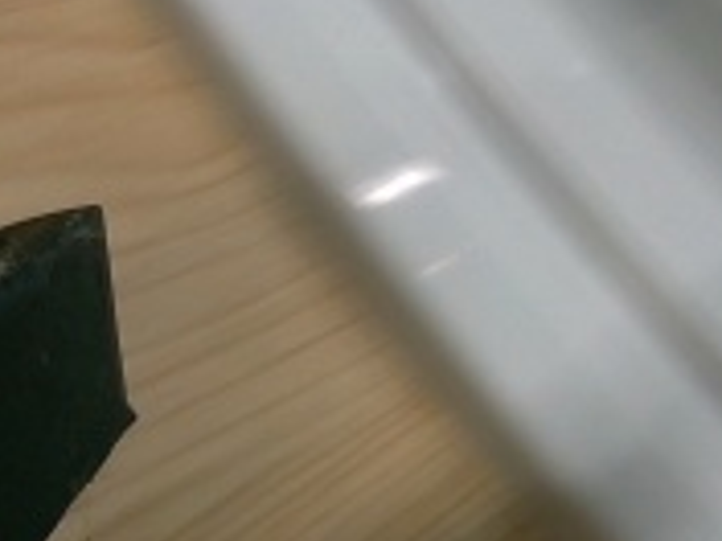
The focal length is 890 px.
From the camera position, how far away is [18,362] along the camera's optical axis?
0.239ft

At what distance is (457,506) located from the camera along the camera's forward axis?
0.428 ft

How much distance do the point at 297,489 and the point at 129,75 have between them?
0.074 metres

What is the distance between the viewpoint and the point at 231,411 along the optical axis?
5.14 inches

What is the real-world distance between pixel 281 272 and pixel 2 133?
48 millimetres

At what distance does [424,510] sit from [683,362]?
53mm

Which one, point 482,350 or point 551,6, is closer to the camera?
point 482,350

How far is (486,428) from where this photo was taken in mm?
137

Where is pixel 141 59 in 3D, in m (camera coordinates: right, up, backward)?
(-0.037, 0.036, -0.154)

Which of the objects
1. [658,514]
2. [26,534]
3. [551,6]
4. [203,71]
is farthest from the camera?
[551,6]

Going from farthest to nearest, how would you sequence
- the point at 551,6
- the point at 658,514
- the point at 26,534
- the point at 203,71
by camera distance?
the point at 551,6
the point at 203,71
the point at 658,514
the point at 26,534

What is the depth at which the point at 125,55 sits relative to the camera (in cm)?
15.4

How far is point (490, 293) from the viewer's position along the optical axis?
0.480ft

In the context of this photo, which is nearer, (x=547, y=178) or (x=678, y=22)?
(x=547, y=178)

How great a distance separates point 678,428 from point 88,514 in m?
0.089

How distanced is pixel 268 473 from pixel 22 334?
6.0 centimetres

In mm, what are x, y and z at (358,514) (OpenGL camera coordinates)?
(0, -34, -127)

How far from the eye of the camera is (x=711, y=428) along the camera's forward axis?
142mm

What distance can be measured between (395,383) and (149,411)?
35 mm

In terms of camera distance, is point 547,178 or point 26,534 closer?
point 26,534

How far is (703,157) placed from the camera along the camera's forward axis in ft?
0.560

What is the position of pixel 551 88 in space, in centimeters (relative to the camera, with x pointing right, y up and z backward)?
(3.8, 3.6, -17.0)

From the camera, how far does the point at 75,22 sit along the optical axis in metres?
0.155
